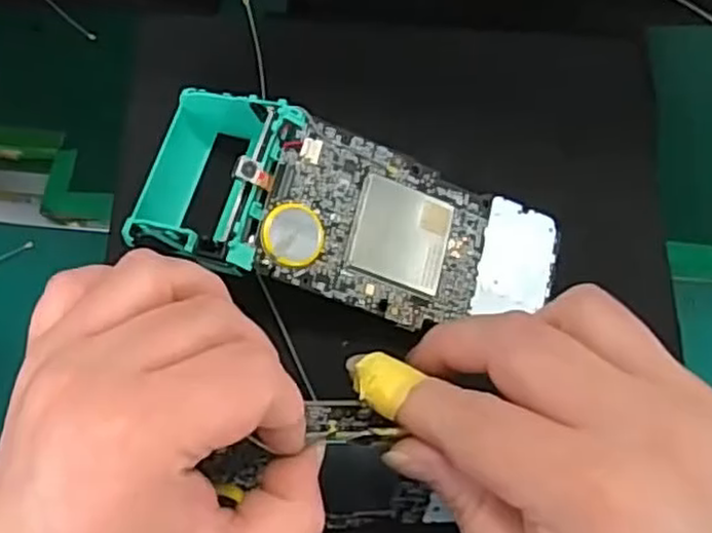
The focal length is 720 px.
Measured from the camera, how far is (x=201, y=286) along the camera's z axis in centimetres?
22.5

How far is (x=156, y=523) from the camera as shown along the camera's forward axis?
0.622 ft

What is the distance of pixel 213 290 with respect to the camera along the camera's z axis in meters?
0.227

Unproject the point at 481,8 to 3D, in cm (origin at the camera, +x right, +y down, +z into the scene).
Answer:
(7.5, -15.9, 43.4)

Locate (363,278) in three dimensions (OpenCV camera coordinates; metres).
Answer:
(0.002, 0.004, 0.290)

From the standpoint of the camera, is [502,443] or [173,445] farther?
[502,443]

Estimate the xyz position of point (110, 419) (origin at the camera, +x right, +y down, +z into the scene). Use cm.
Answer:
(-6.2, 3.7, 18.1)

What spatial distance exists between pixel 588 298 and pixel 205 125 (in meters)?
0.180

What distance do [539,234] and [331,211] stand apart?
0.099 meters

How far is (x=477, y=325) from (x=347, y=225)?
8.2 centimetres

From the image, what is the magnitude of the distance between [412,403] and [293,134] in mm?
118

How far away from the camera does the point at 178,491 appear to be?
191mm

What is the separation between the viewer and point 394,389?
22.9 cm

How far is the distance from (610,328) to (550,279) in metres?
0.105

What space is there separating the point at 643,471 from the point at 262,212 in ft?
0.498

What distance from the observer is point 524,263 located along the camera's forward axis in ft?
1.057

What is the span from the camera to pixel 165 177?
307 mm

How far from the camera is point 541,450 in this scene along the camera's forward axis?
0.202 meters

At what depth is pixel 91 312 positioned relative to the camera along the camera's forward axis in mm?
211
